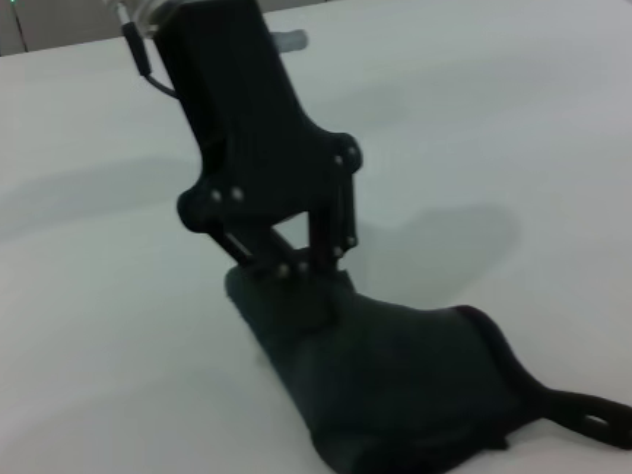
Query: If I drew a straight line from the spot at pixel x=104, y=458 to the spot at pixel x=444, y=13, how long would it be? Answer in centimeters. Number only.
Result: 49.2
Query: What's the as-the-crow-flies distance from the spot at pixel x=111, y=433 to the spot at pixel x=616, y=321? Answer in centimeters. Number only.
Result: 23.9
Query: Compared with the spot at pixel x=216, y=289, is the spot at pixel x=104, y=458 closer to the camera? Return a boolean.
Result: true
